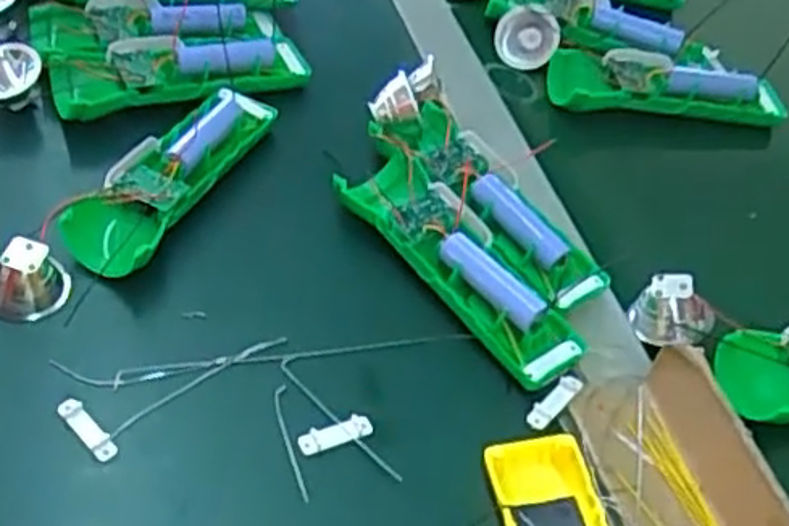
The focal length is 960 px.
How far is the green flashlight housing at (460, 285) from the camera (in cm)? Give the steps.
Endpoints: (375, 174), (568, 371)
Physical size ≈ 15.1 cm
Size in pixels = √((568 - 375)² + (371 - 174)²) = 276 px
Distance = focal length · physical size / size in pixels = 960 · 15.1 / 276 = 52.5 cm
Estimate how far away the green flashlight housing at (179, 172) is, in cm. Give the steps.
Endpoints: (75, 261), (262, 102)
Physical size ≈ 14.2 cm
Size in pixels = √((262 - 75)² + (261 - 102)²) = 245 px
Distance = focal length · physical size / size in pixels = 960 · 14.2 / 245 = 55.6 cm
